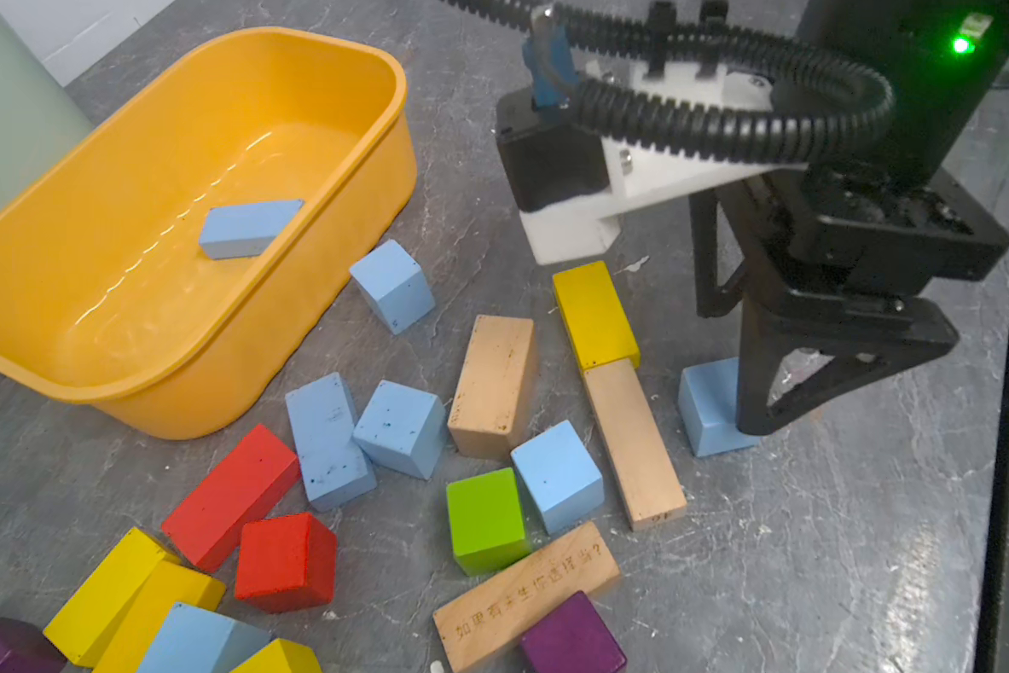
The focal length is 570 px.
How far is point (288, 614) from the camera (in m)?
0.251
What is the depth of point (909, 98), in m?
0.156
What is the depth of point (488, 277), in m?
0.336
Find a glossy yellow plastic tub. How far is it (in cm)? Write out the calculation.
Pixel: (83, 295)
Edge pixels: (89, 135), (320, 314)
Span in the image = sqrt((320 - 89)^2 + (314 - 135)^2) = 292 px
Physical span ≈ 16.9 cm
Distance from the camera = focal length * physical span / span in the image = 570 * 16.9 / 292 = 33.0 cm
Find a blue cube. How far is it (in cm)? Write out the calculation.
Pixel: (390, 277)
Edge pixels: (369, 303), (420, 268)
Span in the image = sqrt((420 - 369)^2 + (303 - 268)^2) = 62 px
Physical span ≈ 3.2 cm
Distance from the camera = focal length * physical span / span in the image = 570 * 3.2 / 62 = 29.4 cm
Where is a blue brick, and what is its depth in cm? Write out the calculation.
Pixel: (339, 476)
Edge pixels: (311, 383), (346, 502)
Span in the image = sqrt((346 - 311)^2 + (502 - 383)^2) = 124 px
Physical span ≈ 6.2 cm
Distance from the camera = focal length * physical span / span in the image = 570 * 6.2 / 124 = 28.5 cm
